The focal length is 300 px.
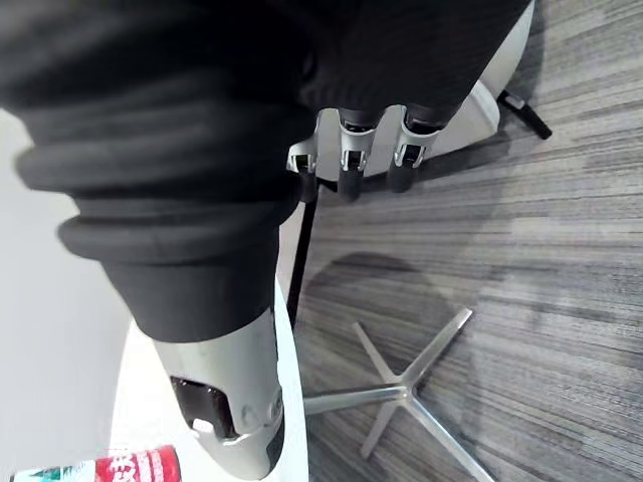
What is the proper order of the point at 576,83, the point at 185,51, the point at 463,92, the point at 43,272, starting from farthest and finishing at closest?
the point at 43,272 > the point at 576,83 > the point at 463,92 > the point at 185,51

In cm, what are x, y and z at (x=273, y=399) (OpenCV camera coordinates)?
(-0.9, 3.4, 6.9)

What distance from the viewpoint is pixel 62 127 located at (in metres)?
0.04

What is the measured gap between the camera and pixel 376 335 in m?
0.83

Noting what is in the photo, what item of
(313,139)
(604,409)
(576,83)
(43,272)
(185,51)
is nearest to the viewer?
(185,51)

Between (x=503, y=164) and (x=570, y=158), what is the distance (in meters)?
0.11

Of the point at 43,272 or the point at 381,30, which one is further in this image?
the point at 43,272

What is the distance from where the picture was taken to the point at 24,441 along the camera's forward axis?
2.141 feet

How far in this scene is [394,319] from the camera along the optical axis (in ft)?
2.60

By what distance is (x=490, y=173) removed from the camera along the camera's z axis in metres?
0.67

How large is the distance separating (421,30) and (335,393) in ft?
1.95

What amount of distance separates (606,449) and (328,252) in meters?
0.78

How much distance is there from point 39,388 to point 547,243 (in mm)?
1115

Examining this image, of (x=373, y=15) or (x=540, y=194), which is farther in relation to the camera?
(x=540, y=194)

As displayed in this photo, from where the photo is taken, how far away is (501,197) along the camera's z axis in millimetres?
646

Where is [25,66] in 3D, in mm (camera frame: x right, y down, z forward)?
(-34, -22, 35)

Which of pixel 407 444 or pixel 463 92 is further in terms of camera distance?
pixel 407 444

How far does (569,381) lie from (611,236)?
0.831ft

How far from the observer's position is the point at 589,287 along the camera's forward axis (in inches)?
20.21

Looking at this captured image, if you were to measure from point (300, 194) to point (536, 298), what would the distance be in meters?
0.66

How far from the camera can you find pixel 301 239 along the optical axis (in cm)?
116.2

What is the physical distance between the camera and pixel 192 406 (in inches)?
2.40

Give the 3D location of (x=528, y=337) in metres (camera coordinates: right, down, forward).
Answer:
(0.397, 0.162, 0.563)
